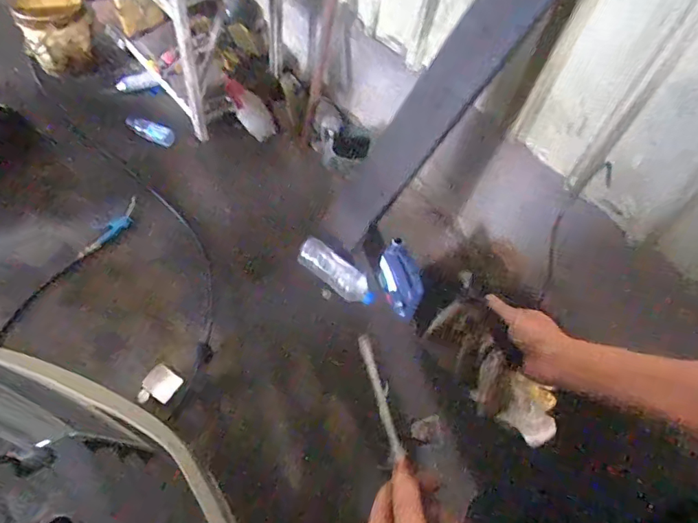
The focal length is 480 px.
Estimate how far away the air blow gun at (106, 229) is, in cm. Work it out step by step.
Endpoints: (79, 255), (136, 198)
True size: about 29.9 cm
Size in the image = sqrt((136 - 79)^2 + (255 - 198)^2) = 81 px
Distance = focal length * true size / size in the image = 480 * 29.9 / 81 = 177.2 cm
